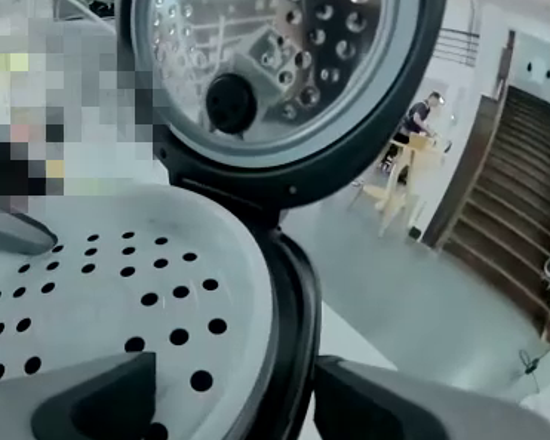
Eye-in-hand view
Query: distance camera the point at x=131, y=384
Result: 6.2 centimetres
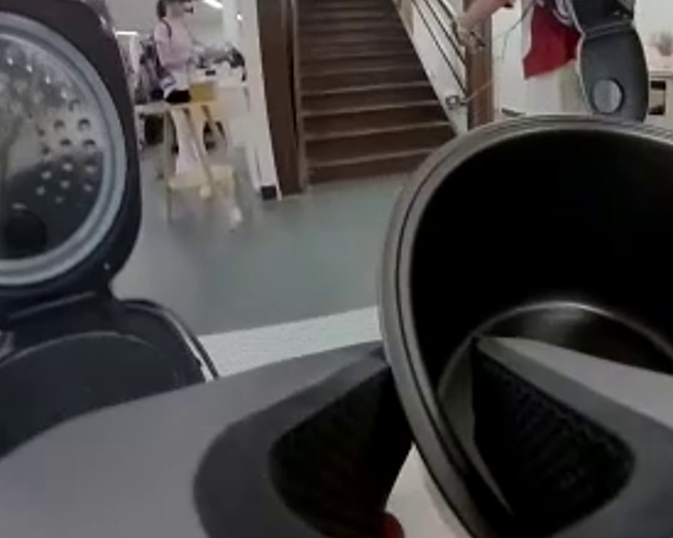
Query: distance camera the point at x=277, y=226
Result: 220.8 centimetres
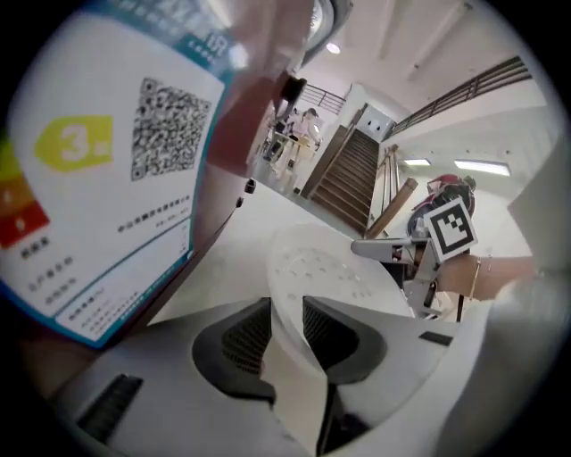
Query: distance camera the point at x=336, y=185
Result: 266.7 centimetres
